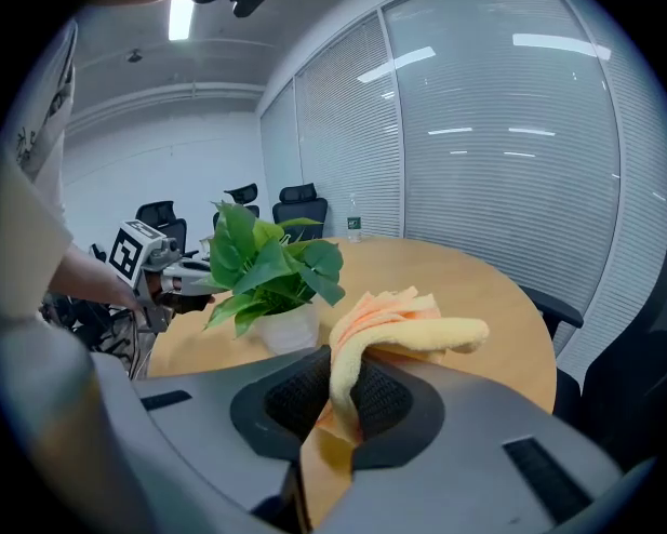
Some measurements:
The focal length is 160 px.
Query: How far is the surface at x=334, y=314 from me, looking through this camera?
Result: 30.6 centimeters from the camera.
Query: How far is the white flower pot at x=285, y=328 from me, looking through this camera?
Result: 18.5 centimeters from the camera.
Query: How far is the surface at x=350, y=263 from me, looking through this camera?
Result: 54.5 centimeters from the camera.
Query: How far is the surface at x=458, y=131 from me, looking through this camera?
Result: 50.6 centimeters from the camera.
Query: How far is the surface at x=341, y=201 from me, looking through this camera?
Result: 126.4 centimeters from the camera.
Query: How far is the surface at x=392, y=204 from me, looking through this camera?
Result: 94.0 centimeters from the camera.
